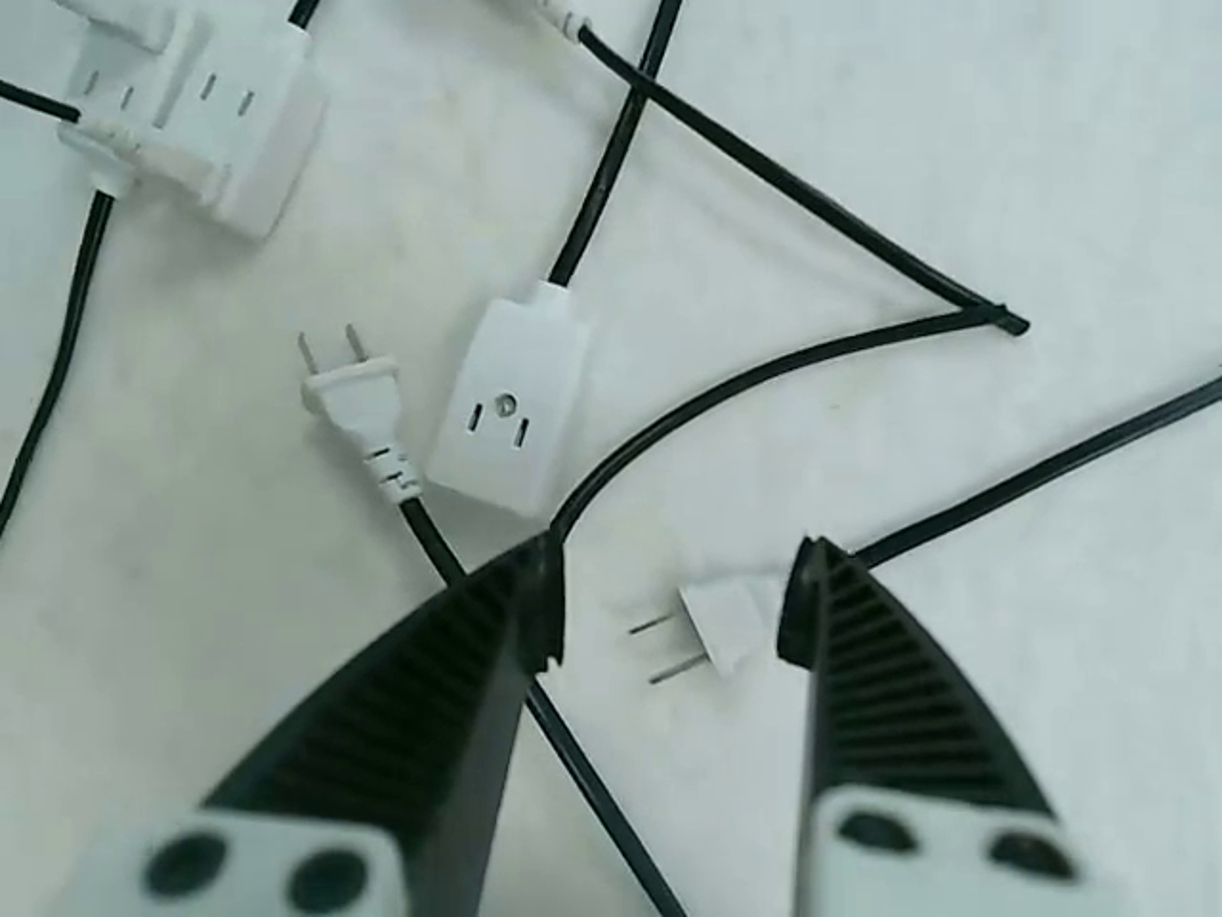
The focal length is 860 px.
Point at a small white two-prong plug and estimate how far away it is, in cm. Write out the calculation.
Location: (716, 625)
Edges: (701, 582), (719, 674)
Size in the image = sqrt((719 - 701)^2 + (674 - 582)^2) = 94 px
True size ≈ 2.2 cm
Distance from the camera = focal length * true size / size in the image = 860 * 2.2 / 94 = 20.1 cm
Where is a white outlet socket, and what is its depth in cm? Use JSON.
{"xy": [505, 404], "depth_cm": 20.1}
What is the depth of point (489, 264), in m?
0.22
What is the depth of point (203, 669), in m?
0.23
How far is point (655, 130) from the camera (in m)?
0.21
